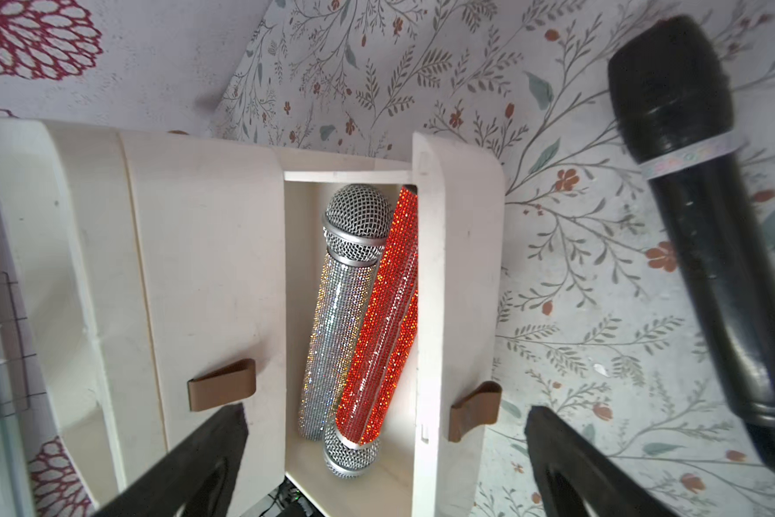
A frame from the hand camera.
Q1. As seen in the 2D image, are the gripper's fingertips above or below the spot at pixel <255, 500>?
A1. Above

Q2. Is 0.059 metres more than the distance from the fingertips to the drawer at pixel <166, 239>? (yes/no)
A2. No

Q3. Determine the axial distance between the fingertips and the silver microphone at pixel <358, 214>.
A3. Approx. 0.121 metres

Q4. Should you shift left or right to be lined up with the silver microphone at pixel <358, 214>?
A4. Left

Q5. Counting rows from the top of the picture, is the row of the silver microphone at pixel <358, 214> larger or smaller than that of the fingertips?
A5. Smaller

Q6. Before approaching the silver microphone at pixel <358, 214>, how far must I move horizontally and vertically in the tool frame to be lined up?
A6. 0.019 metres to the left, 0.025 metres up

